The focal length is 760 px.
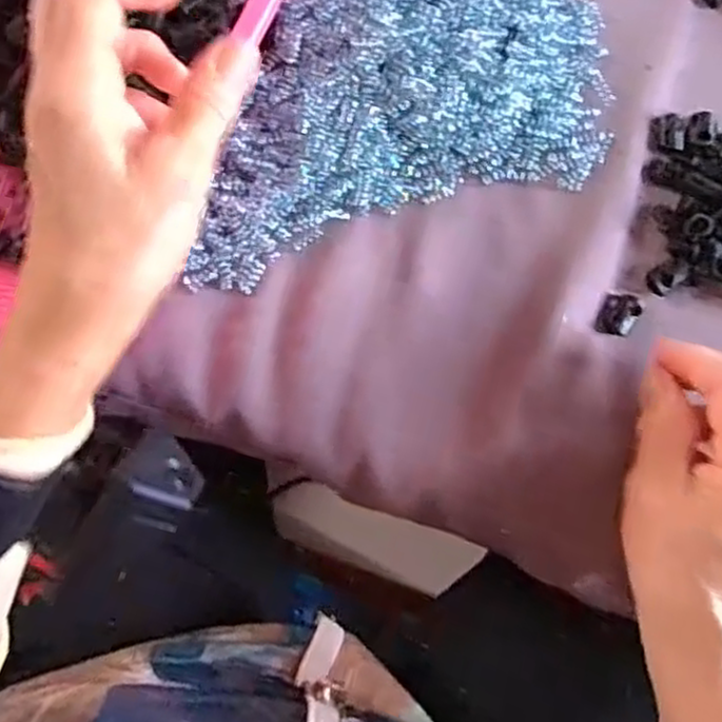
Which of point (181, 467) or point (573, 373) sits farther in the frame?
point (573, 373)

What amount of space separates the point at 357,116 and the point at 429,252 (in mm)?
77

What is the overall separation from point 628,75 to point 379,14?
0.14 m

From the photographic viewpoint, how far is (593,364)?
0.38 meters

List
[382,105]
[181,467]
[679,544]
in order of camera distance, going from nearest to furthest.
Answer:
[181,467] < [679,544] < [382,105]

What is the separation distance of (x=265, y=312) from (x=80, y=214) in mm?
160

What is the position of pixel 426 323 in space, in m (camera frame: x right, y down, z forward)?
(0.031, -0.023, 0.377)

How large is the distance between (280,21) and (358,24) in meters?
0.04

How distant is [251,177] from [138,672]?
23.5 centimetres

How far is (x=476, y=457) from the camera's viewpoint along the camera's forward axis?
36.9 cm

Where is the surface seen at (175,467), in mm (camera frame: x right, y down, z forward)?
(-67, 34, 285)

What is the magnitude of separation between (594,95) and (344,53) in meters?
0.13

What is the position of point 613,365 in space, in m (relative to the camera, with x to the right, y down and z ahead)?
(0.122, -0.003, 0.383)

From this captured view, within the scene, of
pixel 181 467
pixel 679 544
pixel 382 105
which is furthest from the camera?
pixel 382 105

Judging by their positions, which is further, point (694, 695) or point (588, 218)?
point (588, 218)

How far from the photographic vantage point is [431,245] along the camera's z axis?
1.243 feet

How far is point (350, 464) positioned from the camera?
0.38 metres

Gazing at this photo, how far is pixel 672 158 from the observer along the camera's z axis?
383mm

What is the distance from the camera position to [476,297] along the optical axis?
0.38m

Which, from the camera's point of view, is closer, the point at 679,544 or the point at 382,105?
the point at 679,544

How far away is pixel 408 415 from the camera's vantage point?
37.6cm

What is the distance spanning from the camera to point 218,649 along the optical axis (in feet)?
1.38

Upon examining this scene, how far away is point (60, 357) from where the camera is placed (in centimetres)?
23.9
